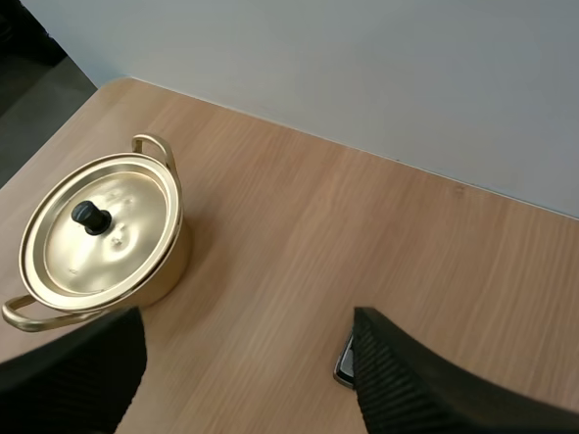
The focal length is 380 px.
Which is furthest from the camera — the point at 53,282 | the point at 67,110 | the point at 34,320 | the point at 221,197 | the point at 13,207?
the point at 67,110

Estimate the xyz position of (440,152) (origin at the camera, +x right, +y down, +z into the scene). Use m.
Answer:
(0.150, -0.065, 0.377)

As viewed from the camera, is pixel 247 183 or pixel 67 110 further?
pixel 67 110

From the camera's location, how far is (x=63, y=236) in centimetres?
37.5

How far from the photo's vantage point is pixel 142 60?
0.535 metres

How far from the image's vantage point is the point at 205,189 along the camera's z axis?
0.462 metres

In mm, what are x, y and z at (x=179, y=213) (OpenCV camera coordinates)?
(-104, -4, 359)

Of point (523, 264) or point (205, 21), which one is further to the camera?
point (205, 21)

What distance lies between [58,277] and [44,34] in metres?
2.110

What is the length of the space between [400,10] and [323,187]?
19.9 centimetres

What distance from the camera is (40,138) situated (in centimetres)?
173.4

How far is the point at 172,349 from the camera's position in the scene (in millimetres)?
371

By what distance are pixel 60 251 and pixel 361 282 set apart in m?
0.293

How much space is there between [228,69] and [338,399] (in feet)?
1.214

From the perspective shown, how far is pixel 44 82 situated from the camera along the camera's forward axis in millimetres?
1955

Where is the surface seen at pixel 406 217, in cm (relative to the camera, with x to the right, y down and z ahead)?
(12.0, 0.1, 39.0)

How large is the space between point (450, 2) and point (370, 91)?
0.115m

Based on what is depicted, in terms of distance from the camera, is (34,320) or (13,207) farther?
(13,207)

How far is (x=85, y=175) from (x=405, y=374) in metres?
0.416

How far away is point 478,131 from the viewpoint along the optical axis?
329 millimetres

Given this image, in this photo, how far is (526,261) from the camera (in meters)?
0.344

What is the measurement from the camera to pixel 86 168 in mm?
412

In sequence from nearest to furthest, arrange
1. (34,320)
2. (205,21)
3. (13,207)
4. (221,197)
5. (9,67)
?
(34,320), (205,21), (221,197), (13,207), (9,67)
